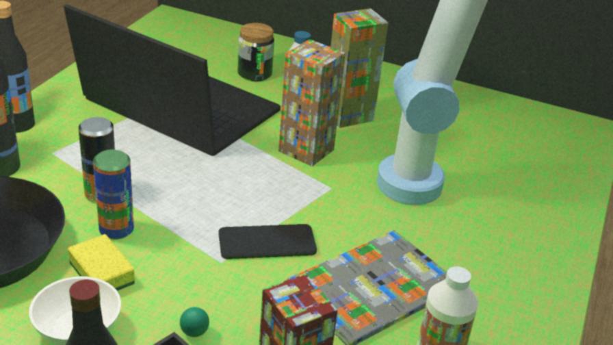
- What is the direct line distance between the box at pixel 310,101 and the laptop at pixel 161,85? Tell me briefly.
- Close to 0.26 m.
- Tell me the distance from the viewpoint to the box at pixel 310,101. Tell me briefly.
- About 1.40 m from the camera.
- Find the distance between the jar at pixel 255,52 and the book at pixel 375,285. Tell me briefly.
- 0.64 m or so.
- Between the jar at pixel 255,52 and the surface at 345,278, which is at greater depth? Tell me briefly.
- My answer is the jar at pixel 255,52.
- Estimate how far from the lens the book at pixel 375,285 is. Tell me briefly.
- Looks like 1.21 m.
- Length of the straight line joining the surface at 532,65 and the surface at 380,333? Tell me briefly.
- It comes to 0.79 m.
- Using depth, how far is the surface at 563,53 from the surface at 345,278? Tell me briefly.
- Estimated: 0.74 m.
